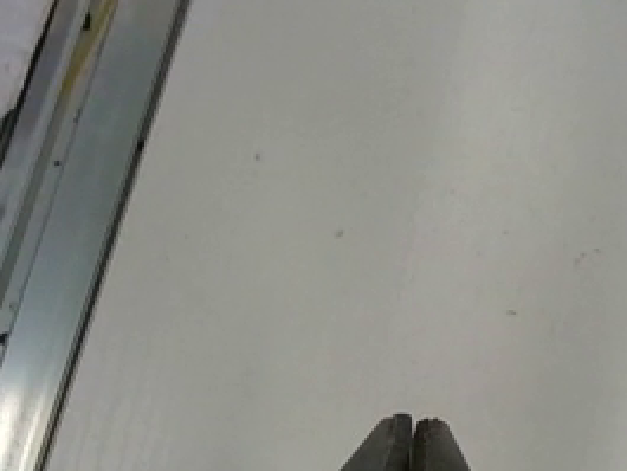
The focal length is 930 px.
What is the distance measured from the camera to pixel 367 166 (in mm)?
332

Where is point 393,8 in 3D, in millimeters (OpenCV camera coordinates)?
(31, -83, 353)

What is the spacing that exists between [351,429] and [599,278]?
0.106 meters

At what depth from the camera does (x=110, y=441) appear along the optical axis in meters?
0.296

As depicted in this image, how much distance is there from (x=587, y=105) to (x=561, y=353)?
9.8 centimetres

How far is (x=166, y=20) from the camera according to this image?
0.345 meters

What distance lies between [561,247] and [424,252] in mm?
51

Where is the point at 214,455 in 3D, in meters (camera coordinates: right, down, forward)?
(-0.031, 0.070, 0.297)

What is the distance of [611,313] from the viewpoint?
32.2cm

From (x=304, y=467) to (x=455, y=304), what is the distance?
76mm

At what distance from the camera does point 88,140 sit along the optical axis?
12.98 inches

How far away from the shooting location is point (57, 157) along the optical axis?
327 mm

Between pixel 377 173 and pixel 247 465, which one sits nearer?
pixel 247 465

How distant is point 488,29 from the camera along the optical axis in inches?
13.91

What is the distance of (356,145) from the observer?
1.097 ft

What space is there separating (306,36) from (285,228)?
0.239 ft

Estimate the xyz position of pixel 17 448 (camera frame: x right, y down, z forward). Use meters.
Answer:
(-0.091, 0.066, 0.296)

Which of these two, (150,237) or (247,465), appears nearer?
(247,465)

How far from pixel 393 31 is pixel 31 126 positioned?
0.426ft

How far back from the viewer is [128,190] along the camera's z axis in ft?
1.057
